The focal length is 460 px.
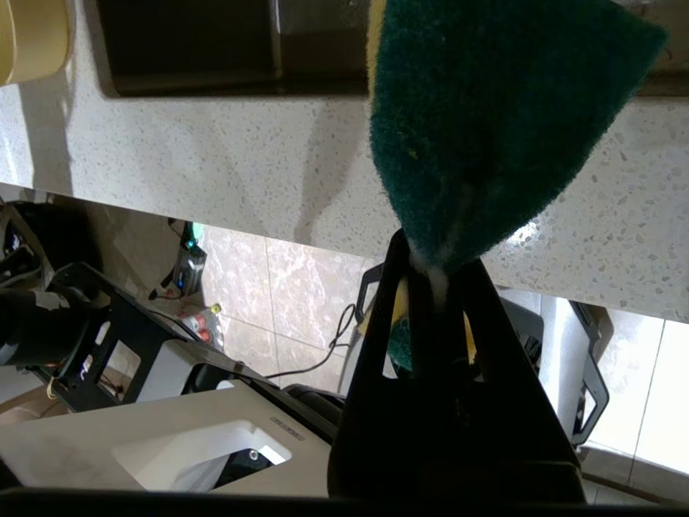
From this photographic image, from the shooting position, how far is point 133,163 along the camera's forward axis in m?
0.44

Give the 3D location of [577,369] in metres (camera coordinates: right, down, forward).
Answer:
(0.458, 0.219, 0.869)

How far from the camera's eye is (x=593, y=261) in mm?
220

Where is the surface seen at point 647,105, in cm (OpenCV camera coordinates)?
(13.1, -6.6, 18.8)

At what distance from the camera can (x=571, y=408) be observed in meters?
0.91

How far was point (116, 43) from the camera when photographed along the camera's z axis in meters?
0.45

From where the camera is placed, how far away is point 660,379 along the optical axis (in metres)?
1.00

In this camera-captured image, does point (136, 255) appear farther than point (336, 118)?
Yes

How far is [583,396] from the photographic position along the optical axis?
916 millimetres

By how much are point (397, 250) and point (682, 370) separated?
1170 mm

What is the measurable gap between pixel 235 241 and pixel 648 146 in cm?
163.9

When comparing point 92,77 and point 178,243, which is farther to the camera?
point 178,243

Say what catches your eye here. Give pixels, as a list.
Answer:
- sponge (491, 114)

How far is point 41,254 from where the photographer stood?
216.6 centimetres

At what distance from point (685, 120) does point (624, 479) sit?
124.7cm

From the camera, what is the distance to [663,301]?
205mm

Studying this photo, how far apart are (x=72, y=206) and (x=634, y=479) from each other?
252.6cm
